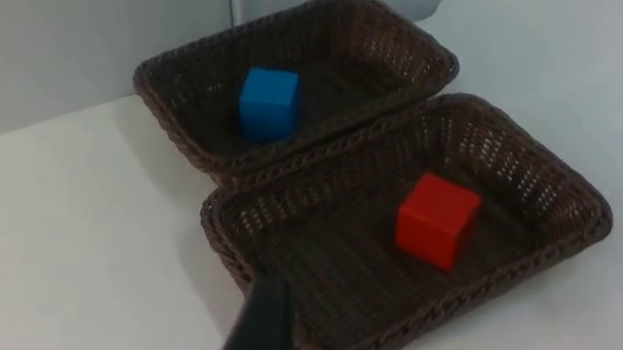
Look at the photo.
lens-to-blue cube at (268,103) distance: 68.5 centimetres.
the red cube at (439,219) width (real): 5.3 centimetres.
distance camera to the red cube at (439,219): 57.5 centimetres.
